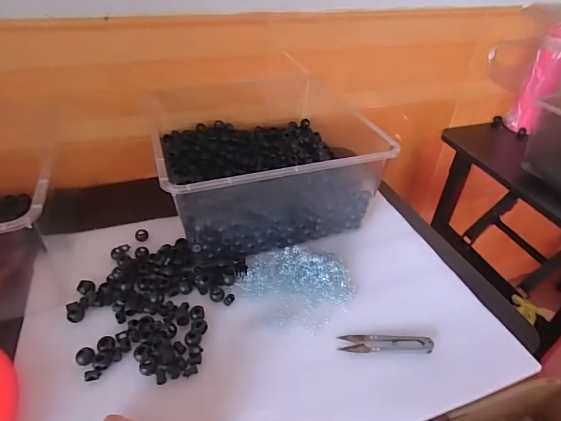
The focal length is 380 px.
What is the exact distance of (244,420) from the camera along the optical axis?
1.183ft

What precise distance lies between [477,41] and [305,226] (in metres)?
0.578

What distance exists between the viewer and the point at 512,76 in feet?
2.693

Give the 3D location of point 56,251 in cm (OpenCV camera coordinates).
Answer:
(-29.1, 5.3, 50.1)

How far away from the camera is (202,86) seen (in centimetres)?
64.4

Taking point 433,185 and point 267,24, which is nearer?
point 267,24

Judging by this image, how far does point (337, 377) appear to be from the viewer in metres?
0.392

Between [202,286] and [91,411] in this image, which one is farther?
[202,286]

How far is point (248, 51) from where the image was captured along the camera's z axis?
63.5cm

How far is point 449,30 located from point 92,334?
80.3 centimetres

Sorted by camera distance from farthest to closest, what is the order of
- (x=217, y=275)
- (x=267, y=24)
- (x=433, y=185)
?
(x=433, y=185)
(x=267, y=24)
(x=217, y=275)

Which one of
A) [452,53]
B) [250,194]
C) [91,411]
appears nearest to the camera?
[91,411]

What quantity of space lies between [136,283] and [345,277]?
0.260 meters

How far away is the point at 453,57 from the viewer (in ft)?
2.564

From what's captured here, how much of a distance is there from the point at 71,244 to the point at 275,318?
295mm

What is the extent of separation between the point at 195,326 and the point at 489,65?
78.4 centimetres

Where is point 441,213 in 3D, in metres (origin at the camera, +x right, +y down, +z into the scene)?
(0.400, 0.008, 0.935)

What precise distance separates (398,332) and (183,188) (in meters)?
0.288

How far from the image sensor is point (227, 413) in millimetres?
363

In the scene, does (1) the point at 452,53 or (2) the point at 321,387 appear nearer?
(2) the point at 321,387

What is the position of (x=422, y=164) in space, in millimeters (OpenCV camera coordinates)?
(354, -115, 938)

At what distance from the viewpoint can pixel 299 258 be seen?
49.7 centimetres

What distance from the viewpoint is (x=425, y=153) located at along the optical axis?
920 mm
